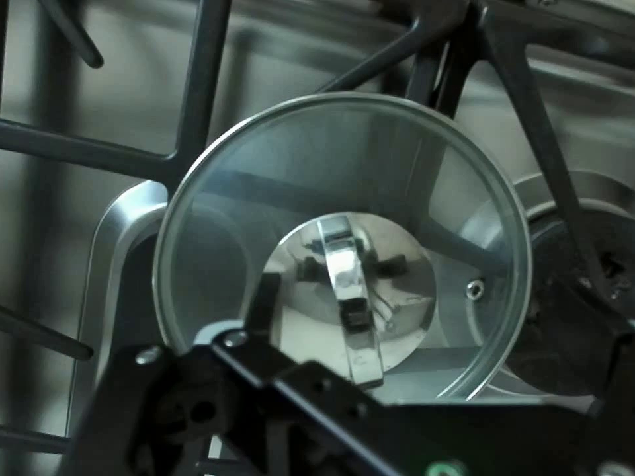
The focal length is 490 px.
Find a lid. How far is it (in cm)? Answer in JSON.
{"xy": [331, 196], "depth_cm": 22.6}
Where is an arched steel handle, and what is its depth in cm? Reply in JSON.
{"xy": [333, 227], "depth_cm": 18.7}
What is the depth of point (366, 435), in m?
0.078
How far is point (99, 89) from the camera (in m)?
0.293
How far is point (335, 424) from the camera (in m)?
0.082
